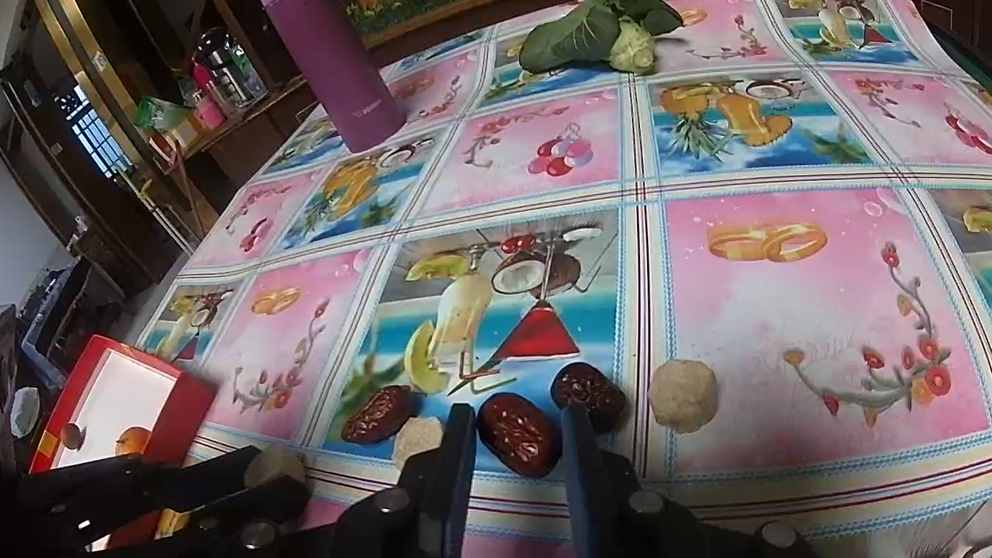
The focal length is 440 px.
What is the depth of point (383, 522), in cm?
7.2
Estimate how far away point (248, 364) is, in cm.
23.4
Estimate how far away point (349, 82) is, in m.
0.336
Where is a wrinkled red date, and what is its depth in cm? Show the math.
Location: (517, 433)
Edges: (485, 401), (553, 468)
Span in pixels = √((553 − 485)² + (468 − 401)²) = 95 px
True span ≈ 2.8 cm
Depth = focal length × true span ÷ span in pixels = 440 × 2.8 ÷ 95 = 13.0 cm
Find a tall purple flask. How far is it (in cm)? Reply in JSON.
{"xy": [301, 3], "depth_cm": 27.0}
